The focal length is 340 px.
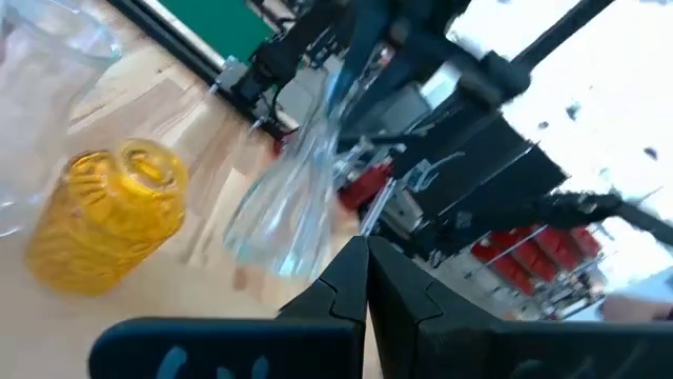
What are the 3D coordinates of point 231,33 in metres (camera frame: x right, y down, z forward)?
(-0.477, -0.713, 1.516)

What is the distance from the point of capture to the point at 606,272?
12.648 feet

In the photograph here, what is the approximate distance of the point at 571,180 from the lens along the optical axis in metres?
3.674

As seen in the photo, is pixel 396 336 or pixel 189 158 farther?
pixel 189 158

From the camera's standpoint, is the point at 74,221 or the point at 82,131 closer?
the point at 74,221

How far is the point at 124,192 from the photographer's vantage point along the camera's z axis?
19.0cm

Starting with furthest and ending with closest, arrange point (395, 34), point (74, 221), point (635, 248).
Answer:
1. point (635, 248)
2. point (395, 34)
3. point (74, 221)

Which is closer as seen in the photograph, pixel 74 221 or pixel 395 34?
pixel 74 221

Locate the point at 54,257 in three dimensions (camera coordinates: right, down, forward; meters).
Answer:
(-0.174, 0.040, 0.206)

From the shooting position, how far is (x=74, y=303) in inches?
8.62

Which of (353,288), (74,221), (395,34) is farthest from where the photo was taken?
(395,34)

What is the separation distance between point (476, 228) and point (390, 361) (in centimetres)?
88.7

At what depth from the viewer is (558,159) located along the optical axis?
3.687m

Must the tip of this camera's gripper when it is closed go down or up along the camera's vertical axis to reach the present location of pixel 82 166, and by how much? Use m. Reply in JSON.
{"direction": "up", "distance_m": 0.034}

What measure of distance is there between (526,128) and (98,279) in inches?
168.21

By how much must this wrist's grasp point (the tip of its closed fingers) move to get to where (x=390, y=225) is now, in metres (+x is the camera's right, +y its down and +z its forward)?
(0.125, 0.066, 0.774)

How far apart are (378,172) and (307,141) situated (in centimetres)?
54.9

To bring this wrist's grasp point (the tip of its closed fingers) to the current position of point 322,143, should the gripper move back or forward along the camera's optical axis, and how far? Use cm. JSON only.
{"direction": "forward", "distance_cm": 11.3}

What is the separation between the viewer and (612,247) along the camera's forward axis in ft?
12.435

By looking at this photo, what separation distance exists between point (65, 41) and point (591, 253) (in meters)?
4.849

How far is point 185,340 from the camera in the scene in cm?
3.4

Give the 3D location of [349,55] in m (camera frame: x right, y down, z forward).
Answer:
(0.007, -0.088, 0.219)

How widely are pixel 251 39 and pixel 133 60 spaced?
111.9cm

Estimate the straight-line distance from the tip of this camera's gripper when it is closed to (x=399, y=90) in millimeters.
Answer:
155

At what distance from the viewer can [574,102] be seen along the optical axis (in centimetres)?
358.5

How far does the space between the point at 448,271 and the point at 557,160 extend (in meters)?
1.731

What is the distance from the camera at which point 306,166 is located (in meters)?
0.218
